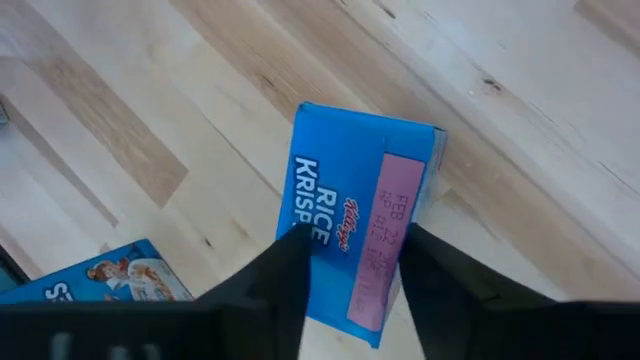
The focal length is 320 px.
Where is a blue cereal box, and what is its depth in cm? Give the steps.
Position in the image: (365, 156)
Endpoints: (324, 322), (373, 115)
Size in pixels = √((373 − 324)² + (322 − 115)²) = 213 px
True size ≈ 7.0 cm
Depth = focal length × true size / size in pixels = 320 × 7.0 / 213 = 10.5 cm
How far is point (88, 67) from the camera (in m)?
0.26
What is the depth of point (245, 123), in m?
0.23
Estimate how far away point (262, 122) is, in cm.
22.9
